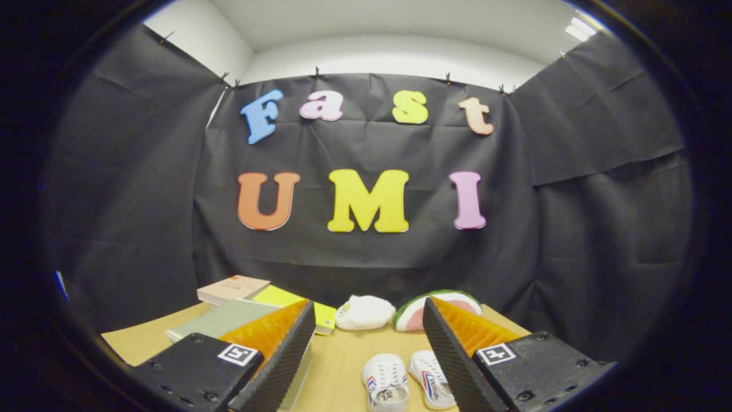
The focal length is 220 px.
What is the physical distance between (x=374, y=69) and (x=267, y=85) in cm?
61.5

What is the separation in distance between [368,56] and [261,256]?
1.376 m

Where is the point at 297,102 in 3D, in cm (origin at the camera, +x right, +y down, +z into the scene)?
(-35.3, -60.7, 95.5)

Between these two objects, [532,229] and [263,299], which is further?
[532,229]

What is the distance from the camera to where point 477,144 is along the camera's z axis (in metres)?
0.934

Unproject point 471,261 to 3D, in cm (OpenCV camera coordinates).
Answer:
(47.3, 28.5, 87.2)

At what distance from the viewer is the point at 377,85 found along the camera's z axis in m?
0.968

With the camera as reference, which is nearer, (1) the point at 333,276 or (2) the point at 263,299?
(2) the point at 263,299

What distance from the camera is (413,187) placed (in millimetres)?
903

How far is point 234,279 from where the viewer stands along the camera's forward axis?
0.618 metres

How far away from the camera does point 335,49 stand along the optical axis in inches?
41.05

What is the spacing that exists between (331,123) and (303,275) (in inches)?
30.27

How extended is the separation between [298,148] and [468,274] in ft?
3.299

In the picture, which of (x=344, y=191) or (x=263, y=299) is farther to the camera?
(x=344, y=191)

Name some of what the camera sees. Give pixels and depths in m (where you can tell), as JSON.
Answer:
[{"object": "watermelon-slice plush", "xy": [413, 317], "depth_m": 0.557}, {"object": "yellow sheet", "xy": [284, 298], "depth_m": 0.601}, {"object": "wooden table", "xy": [338, 381]}, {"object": "white plush toy", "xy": [364, 312], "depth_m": 0.570}, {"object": "flat grey-green case", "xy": [223, 318]}, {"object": "book", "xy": [233, 288], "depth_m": 0.536}]

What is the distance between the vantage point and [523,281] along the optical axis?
32.31 inches

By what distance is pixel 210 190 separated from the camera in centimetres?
83.3

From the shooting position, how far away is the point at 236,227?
849 millimetres
